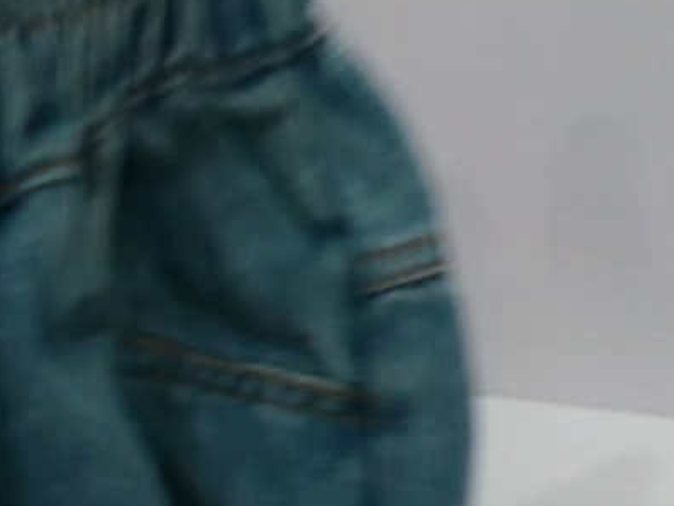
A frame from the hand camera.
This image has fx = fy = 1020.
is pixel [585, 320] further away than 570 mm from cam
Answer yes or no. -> No
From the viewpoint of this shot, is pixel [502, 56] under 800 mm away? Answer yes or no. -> Yes
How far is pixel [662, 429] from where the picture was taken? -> 384 mm
